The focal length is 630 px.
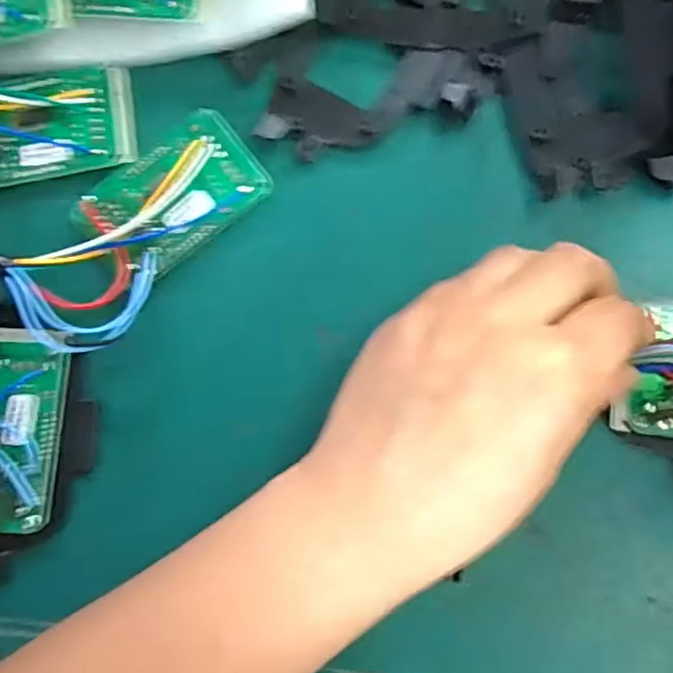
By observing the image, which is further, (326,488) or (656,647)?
(656,647)

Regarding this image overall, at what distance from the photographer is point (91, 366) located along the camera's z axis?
261mm

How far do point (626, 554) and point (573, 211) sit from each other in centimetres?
13.8

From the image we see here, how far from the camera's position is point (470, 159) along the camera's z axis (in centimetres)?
26.4

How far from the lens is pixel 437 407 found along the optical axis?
18.6 cm

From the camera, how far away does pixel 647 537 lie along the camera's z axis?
9.32 inches

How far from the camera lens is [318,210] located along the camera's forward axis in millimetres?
267

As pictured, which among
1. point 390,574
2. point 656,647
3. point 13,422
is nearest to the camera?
point 390,574

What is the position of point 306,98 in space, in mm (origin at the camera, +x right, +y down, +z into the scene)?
(-13, -104, 272)

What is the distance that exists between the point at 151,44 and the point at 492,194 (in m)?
0.164

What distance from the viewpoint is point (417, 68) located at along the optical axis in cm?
26.8

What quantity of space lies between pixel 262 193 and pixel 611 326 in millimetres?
150

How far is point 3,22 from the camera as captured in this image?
0.882 ft

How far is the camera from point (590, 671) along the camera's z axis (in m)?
0.235

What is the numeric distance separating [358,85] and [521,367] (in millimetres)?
157

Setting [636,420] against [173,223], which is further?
[173,223]

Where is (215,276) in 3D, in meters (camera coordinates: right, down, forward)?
(-0.051, -0.026, 0.265)

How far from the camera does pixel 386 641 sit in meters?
0.243

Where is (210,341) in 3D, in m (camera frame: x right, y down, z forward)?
(-0.053, 0.002, 0.264)

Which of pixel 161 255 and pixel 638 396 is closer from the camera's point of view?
pixel 638 396

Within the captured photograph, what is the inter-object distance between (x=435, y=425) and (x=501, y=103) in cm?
15.4

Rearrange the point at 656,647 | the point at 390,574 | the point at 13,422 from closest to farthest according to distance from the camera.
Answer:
1. the point at 390,574
2. the point at 656,647
3. the point at 13,422

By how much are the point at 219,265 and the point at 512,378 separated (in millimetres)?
138
